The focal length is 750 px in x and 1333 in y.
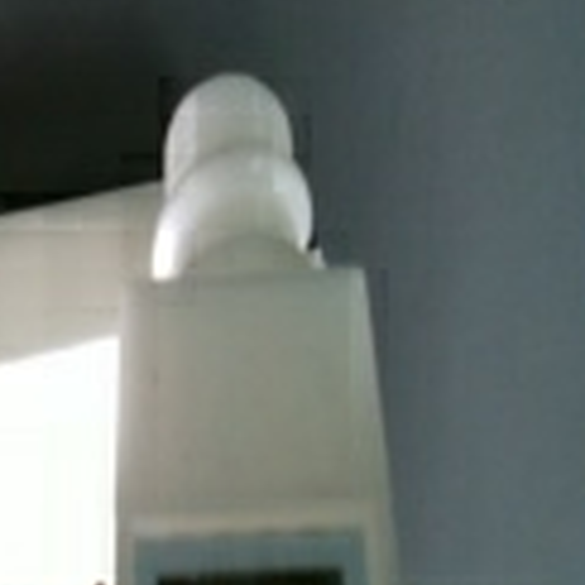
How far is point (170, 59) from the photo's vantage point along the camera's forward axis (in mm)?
170

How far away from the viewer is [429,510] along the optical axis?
0.25 metres

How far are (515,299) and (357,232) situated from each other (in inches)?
2.02

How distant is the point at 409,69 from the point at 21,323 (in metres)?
0.10

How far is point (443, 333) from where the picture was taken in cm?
22.0

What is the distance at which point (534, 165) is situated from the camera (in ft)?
0.68

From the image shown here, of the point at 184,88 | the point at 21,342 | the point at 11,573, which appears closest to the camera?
the point at 21,342

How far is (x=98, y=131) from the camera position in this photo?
0.564ft

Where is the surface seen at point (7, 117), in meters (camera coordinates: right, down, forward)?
(-0.064, -0.022, 0.165)

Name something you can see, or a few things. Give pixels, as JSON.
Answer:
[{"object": "held leg", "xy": [251, 453]}]

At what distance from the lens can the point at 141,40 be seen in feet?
0.55

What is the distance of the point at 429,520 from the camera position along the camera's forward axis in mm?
248

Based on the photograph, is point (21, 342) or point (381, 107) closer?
point (21, 342)

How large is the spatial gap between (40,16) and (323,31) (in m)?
0.06

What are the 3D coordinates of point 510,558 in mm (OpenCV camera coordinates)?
(72, 50, 264)

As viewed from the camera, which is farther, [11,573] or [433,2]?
[11,573]

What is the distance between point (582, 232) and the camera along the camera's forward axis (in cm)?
21.9

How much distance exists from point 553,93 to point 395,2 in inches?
1.85
